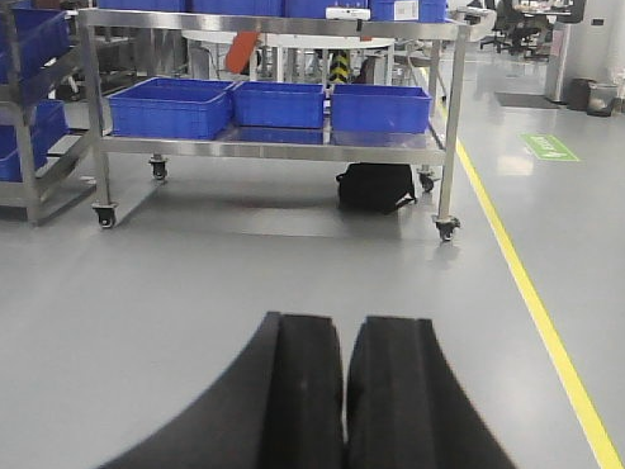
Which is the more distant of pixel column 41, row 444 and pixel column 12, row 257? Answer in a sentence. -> Pixel column 12, row 257 is deeper.
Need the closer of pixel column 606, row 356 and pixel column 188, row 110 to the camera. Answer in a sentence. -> Pixel column 606, row 356 is in front.
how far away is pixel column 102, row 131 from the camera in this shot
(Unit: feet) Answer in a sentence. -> The depth is 8.1 ft.
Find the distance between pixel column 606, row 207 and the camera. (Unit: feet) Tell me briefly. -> Roughly 10.0 ft.
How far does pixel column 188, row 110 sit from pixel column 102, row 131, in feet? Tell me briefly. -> About 1.1 ft.
